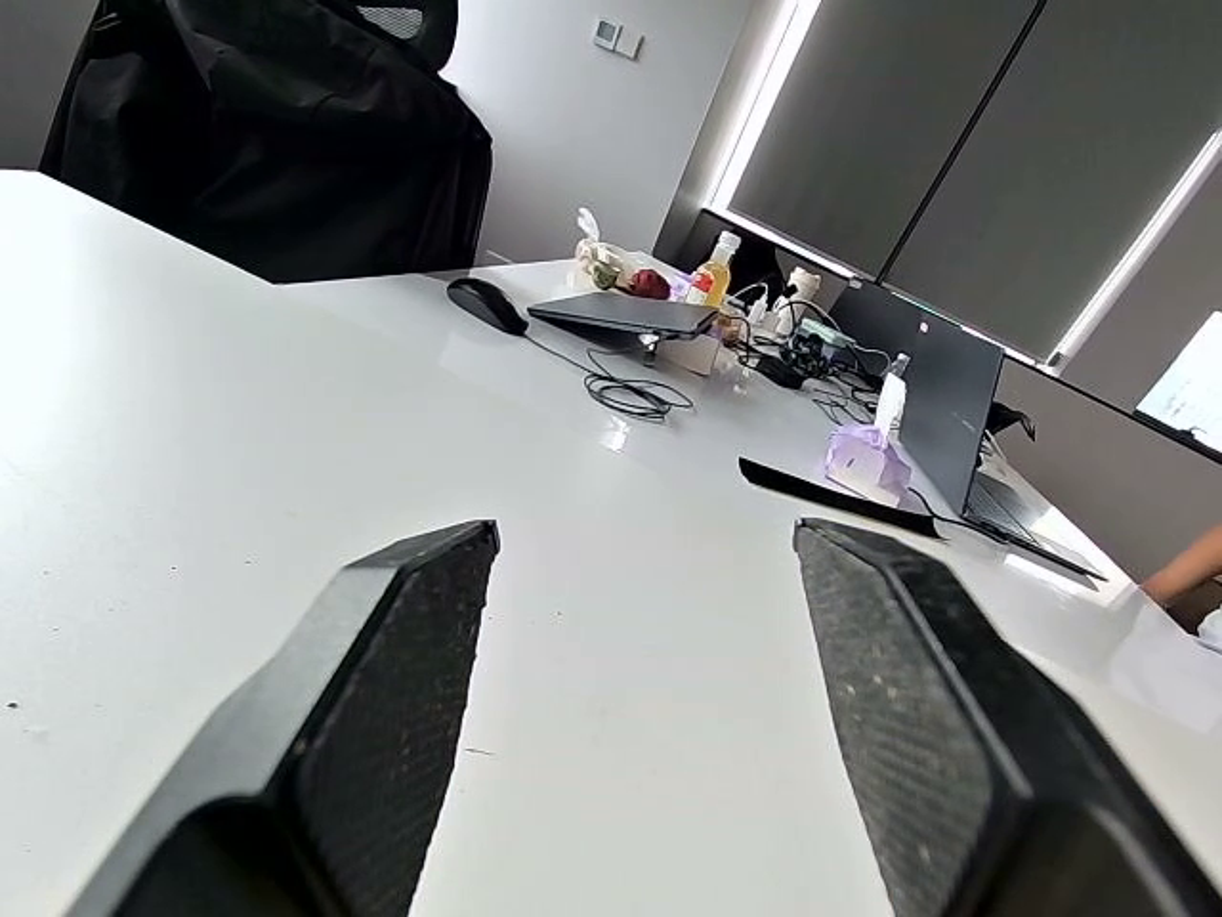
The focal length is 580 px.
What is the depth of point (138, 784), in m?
0.178
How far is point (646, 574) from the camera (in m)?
0.386
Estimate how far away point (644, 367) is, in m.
0.813
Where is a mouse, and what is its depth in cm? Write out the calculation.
Location: (472, 295)
Edges: (452, 282), (527, 325)
Span in pixels = √((527 - 452)² + (325 - 282)²) = 86 px
True span ≈ 10.1 cm
Depth = focal length × true span / span in pixels = 580 × 10.1 / 86 = 68.1 cm
